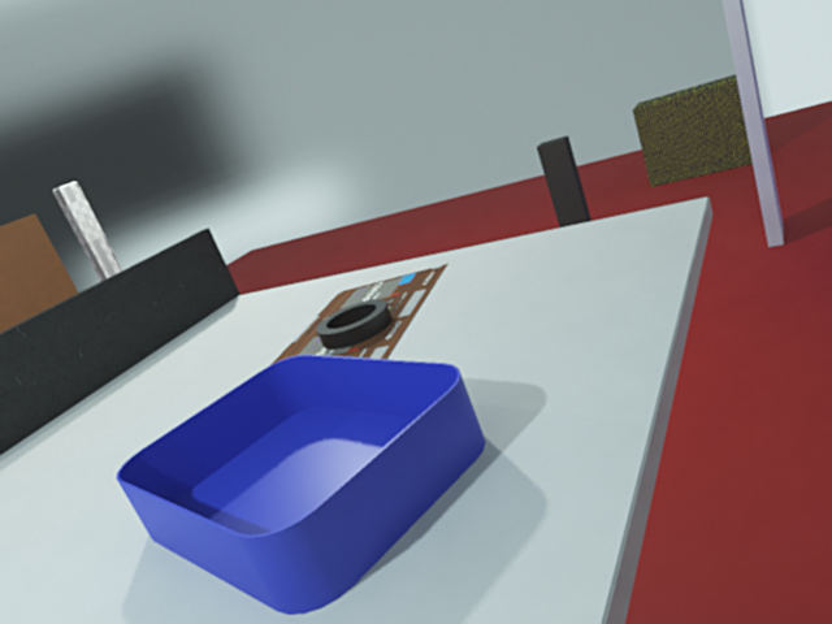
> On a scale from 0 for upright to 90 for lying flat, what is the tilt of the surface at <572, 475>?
90 deg.
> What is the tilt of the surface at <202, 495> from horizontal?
0 deg.
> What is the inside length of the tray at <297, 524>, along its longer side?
27.9 cm.
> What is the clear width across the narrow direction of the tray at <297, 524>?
21.9 cm.
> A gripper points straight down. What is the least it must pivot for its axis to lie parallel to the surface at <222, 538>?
0 deg.
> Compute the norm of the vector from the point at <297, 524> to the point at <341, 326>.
56.3 cm.
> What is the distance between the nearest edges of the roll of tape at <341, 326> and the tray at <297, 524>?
16.0 cm.
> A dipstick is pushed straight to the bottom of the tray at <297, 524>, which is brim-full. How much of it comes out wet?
6.4 cm.
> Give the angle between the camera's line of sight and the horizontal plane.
18 deg.
